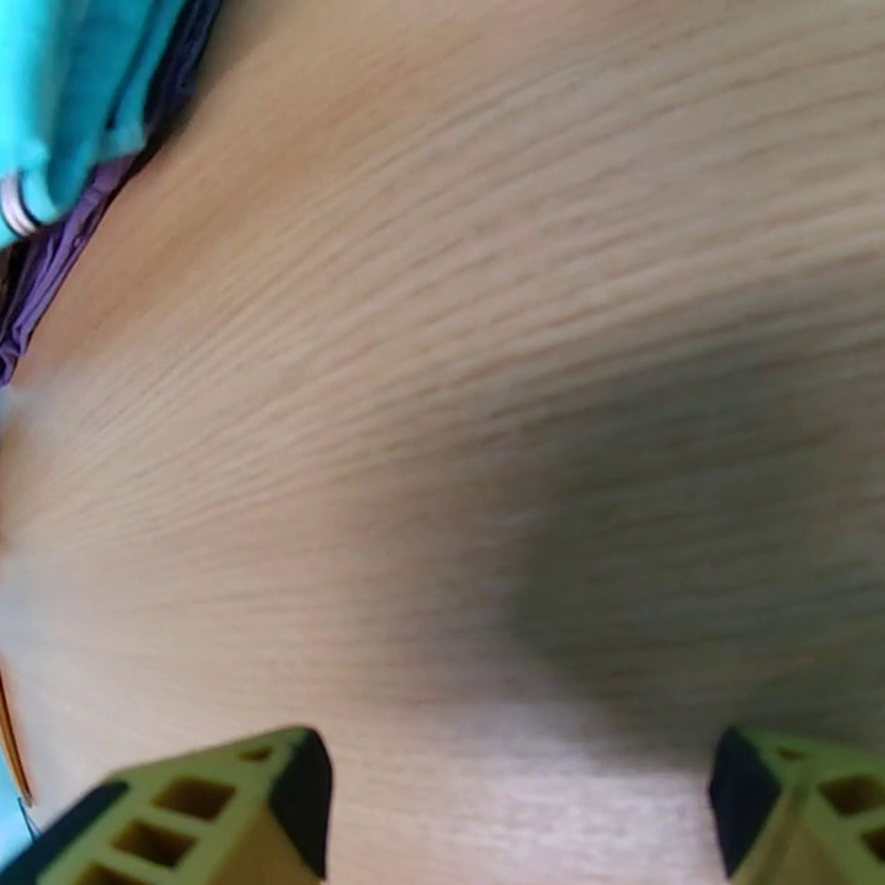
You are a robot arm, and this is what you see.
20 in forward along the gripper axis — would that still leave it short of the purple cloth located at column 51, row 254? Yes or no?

No.

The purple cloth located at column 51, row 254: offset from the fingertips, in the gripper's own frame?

Left by 10.0 in, up by 2.9 in, forward by 7.7 in.

